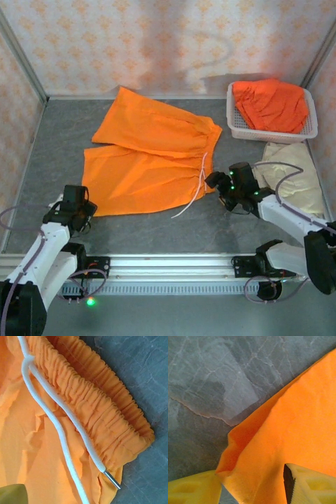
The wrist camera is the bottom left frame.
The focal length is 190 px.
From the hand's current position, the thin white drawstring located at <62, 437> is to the left.
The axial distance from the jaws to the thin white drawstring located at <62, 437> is 0.051 meters.
